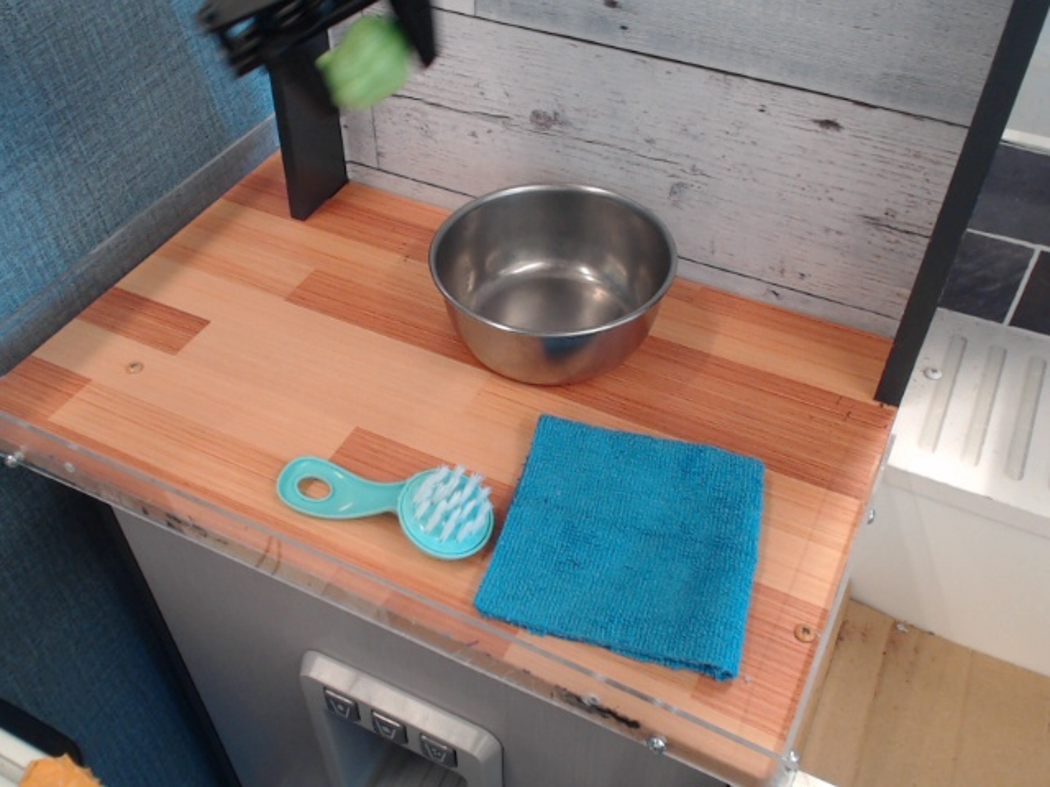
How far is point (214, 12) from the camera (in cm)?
36.6
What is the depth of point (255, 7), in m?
0.363
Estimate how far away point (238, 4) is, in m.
0.365
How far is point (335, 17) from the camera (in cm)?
38.7
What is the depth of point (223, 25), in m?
0.363
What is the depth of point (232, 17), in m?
0.364
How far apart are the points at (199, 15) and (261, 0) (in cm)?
2.4
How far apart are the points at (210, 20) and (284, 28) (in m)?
0.028
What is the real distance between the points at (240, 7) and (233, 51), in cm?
2.0
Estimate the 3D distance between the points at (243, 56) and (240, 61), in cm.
0.2
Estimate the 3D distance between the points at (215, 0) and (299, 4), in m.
0.032
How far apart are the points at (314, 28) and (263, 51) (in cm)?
2.2
